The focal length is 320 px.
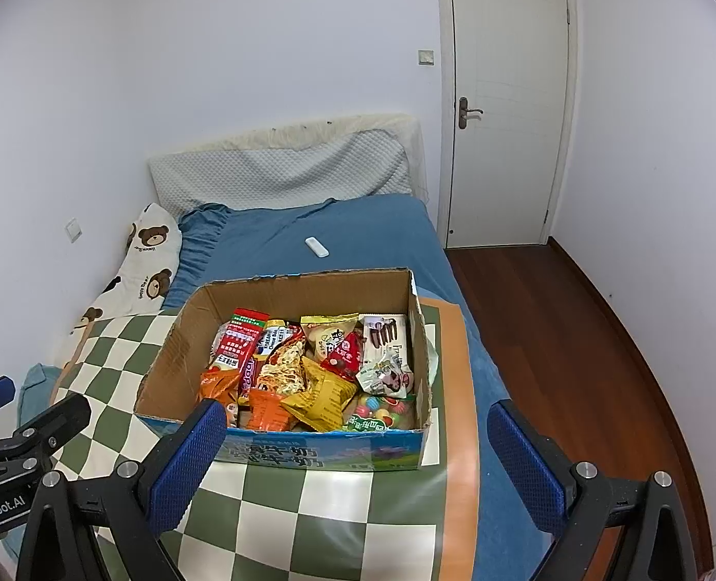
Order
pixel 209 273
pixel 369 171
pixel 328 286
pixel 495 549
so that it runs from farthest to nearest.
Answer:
1. pixel 369 171
2. pixel 209 273
3. pixel 328 286
4. pixel 495 549

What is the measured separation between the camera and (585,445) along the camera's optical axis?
3.209 ft

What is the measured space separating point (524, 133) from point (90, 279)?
2.42 m

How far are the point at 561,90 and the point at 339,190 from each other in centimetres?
155.1

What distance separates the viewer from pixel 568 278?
1.81m

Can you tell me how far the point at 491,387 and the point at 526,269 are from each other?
5.958 feet

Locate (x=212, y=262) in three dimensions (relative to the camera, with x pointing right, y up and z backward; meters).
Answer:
(-0.653, 0.134, -1.325)

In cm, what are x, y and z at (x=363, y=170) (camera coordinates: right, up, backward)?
(2.9, 63.9, -160.8)

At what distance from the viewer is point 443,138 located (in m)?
1.61

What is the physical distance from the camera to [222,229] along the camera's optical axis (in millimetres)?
1527

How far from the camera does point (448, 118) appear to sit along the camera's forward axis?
1534 mm

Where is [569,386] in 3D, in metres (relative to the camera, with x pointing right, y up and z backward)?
(1.008, -0.438, -1.217)

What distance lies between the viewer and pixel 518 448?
0.08m

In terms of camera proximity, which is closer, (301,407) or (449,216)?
(301,407)

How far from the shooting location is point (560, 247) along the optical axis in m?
1.95

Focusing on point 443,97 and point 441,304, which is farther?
point 443,97

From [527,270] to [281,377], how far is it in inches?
76.79

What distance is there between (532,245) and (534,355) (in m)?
1.07

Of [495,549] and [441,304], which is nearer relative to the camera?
[495,549]

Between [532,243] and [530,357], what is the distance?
1117 mm

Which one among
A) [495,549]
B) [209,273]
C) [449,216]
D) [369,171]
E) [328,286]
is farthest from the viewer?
[449,216]

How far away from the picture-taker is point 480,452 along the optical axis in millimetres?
310

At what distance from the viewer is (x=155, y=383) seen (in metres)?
0.33
